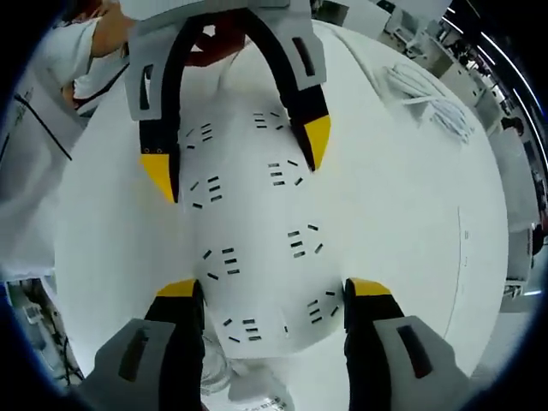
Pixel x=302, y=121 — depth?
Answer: Pixel x=302, y=121 sits about 10.9cm away.
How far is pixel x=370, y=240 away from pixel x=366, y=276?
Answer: About 3.2cm, straight-line.
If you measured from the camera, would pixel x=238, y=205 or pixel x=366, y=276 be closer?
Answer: Pixel x=238, y=205 sits closer.
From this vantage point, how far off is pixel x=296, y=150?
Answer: 12.6cm from the camera.
